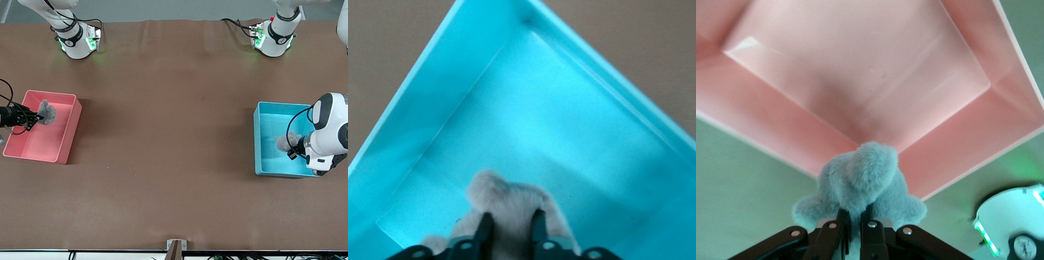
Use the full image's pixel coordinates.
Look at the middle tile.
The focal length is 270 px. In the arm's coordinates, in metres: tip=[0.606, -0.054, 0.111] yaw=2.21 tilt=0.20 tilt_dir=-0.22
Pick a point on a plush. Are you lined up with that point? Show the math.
Plush: pixel (507, 207)
Where the gripper would land: (513, 235)
Offset right in the image ≈ -0.002 m
Offset up in the image ≈ 0.021 m
Image right, in the arm's axes = (cos(yaw), sin(yaw)) = (cos(2.21), sin(2.21)) = (-0.597, 0.803)
Image up, in the arm's axes = (-sin(yaw), cos(yaw)) = (-0.803, -0.597)
Move = offset right × image right + offset up × image up = -0.002 × (-0.597, 0.803) + 0.021 × (-0.803, -0.597) = (-0.016, -0.014) m
New position = tip + move = (0.606, -0.054) + (-0.016, -0.014) = (0.590, -0.068) m
Distance to move = √((-0.016)² + (-0.014)²) = 0.021 m
Lined up (within 0.02 m)? 0.021 ≥ 0.02, so no
